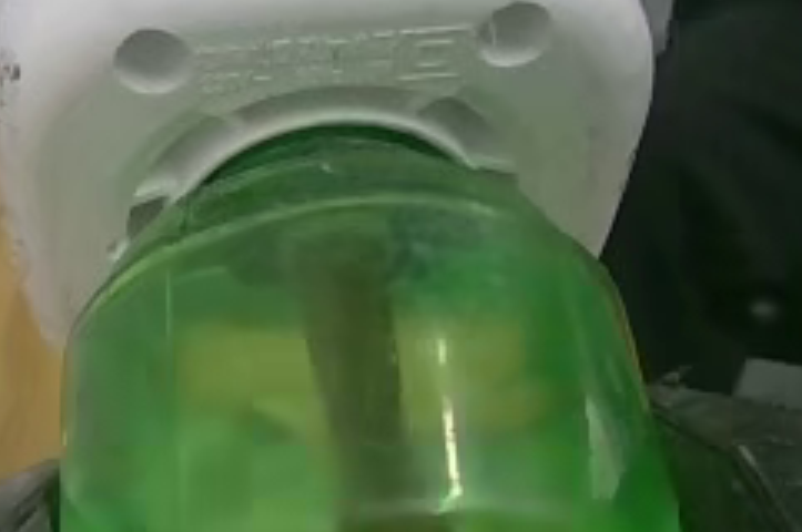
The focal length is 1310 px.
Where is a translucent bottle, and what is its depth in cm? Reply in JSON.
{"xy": [374, 527], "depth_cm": 7.7}
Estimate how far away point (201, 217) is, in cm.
9.2
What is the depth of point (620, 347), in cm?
8.9
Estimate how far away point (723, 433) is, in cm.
8.4
